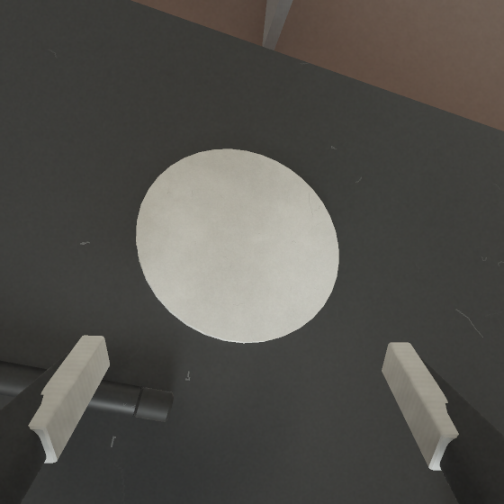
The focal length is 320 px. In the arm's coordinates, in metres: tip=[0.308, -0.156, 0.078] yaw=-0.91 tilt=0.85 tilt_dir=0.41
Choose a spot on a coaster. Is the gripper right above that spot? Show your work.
Coaster: pixel (237, 246)
Spot straight below the gripper: (223, 360)
Gap right in the picture ≈ 0.004 m
Gap up in the picture ≈ 0.054 m
Picture right, in the arm's axes = (cos(yaw), sin(yaw)) = (cos(-0.91), sin(-0.91)) = (0.614, -0.790)
Picture up, in the arm's axes = (-sin(yaw), cos(yaw)) = (0.790, 0.614)
Move = gap right * picture right + gap up * picture up = 0.004 * (0.614, -0.790) + 0.054 * (0.790, 0.614) = (0.045, 0.030) m
Target = tip + move = (0.308, -0.156) + (0.045, 0.030) = (0.353, -0.126) m
Distance to move = sqrt(0.045^2 + 0.030^2) = 0.054 m
Lined up (within 0.02 m)? 0.054 >= 0.02, so no
